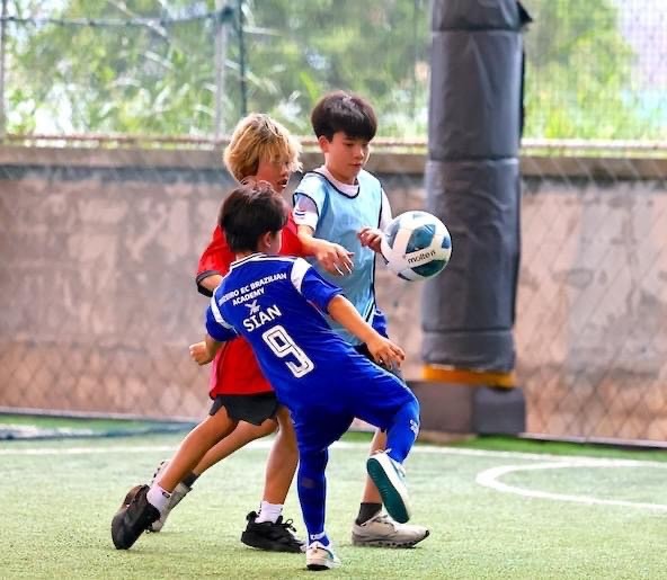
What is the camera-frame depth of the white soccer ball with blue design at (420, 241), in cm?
1157.0
